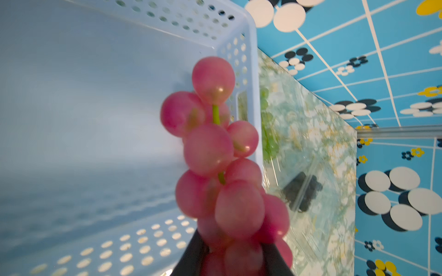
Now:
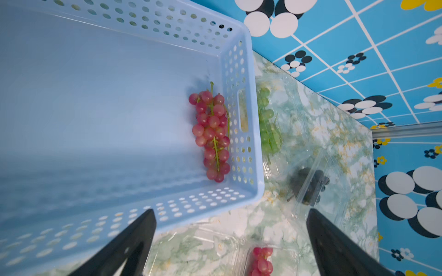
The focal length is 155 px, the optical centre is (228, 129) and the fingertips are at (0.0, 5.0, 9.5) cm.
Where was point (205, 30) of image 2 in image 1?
[200, 16]
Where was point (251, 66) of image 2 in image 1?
[254, 66]
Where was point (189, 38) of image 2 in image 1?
[180, 23]
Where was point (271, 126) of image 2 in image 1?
[269, 131]
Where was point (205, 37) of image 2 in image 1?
[200, 24]
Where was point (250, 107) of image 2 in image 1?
[251, 112]
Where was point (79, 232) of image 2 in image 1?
out of view
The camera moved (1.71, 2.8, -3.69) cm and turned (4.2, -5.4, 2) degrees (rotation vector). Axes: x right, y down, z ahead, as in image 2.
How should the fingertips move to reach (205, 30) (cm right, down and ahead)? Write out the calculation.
In image 1: (200, 16)
Lens distortion: small
Corrected for the turn = (200, 16) rotated by (-4.2, 5.4, -2) degrees = (212, 35)
Parallax in x = 212 - 205 = 7 px, too small to triangulate
Depth ~ 24.4 cm
Right of the camera ~ -3.7 cm
Down from the camera ~ -14.6 cm
From the fingertips = (right, down, depth) - fingertips = (-3.7, -14.6, 24.4) - (0.0, 5.0, 9.5) = (-3.7, -19.6, 14.9) cm
Would the fingertips close on that exact spot? no
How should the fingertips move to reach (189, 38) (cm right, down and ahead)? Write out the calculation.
In image 1: (180, 23)
Lens distortion: small
Corrected for the turn = (180, 23) rotated by (-4.2, 5.4, -2) degrees = (194, 43)
Parallax in x = 194 - 189 = 5 px, too small to triangulate
Depth ~ 25.6 cm
Right of the camera ~ -6.5 cm
Down from the camera ~ -14.2 cm
From the fingertips = (right, down, depth) - fingertips = (-6.5, -14.2, 25.6) - (0.0, 5.0, 9.5) = (-6.5, -19.2, 16.1) cm
Would the fingertips close on that exact spot? no
